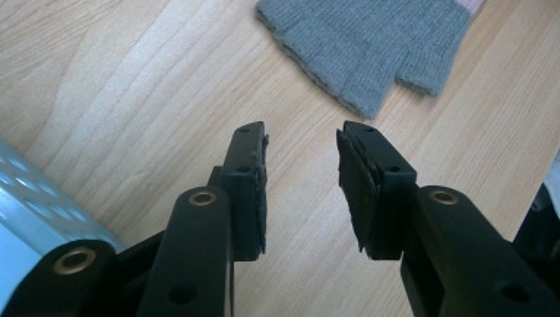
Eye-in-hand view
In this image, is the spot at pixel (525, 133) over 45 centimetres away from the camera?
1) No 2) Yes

1

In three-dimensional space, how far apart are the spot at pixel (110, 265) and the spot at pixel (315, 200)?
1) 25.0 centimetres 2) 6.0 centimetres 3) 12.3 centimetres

3

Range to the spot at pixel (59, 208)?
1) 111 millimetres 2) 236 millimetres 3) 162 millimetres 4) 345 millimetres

1

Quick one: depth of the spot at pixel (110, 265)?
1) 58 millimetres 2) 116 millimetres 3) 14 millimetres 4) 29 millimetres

1

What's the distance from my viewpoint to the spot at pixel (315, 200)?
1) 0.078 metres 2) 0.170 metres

2

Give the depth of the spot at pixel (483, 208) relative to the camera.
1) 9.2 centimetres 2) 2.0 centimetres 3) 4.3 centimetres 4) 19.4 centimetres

4

